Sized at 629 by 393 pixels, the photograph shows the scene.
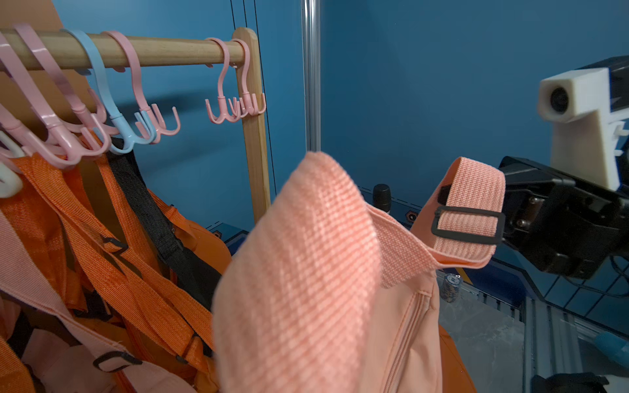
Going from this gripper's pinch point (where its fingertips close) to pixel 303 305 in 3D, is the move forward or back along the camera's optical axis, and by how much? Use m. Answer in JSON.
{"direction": "back", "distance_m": 0.022}

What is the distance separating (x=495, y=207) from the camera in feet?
0.533

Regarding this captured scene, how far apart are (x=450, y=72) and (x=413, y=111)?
0.376ft

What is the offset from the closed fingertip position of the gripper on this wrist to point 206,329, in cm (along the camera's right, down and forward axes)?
(-12.8, 11.2, 18.4)

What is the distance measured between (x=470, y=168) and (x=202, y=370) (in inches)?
14.55

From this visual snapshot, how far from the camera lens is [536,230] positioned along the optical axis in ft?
0.620

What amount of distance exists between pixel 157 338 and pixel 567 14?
0.808m

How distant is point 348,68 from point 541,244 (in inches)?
25.89

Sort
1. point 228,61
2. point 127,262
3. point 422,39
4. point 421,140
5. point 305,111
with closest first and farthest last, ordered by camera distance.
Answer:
point 127,262 → point 228,61 → point 422,39 → point 421,140 → point 305,111

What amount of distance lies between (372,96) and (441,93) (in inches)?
7.38

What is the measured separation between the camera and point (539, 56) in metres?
0.437

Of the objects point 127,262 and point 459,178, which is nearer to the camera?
point 459,178

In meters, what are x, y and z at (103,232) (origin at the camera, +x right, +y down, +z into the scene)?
(-0.201, 0.037, 0.217)

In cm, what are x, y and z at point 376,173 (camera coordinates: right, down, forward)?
(23.9, -6.5, 77.0)

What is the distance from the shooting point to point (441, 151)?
0.611m

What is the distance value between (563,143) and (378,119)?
54.0 centimetres

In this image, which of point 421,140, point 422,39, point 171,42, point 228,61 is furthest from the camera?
point 421,140

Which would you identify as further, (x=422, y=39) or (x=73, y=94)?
(x=422, y=39)

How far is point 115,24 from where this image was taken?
388 mm

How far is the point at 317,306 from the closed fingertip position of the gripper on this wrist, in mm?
27

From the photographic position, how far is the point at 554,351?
1.608 feet

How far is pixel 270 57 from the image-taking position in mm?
653

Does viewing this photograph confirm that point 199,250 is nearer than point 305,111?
Yes

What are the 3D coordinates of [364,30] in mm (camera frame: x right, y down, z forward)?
(161, -432, 625)

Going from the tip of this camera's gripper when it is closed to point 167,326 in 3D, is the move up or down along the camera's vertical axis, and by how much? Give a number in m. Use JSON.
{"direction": "down", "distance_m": 0.097}

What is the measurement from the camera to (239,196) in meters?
0.706

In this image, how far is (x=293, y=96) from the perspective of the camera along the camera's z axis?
0.762 m
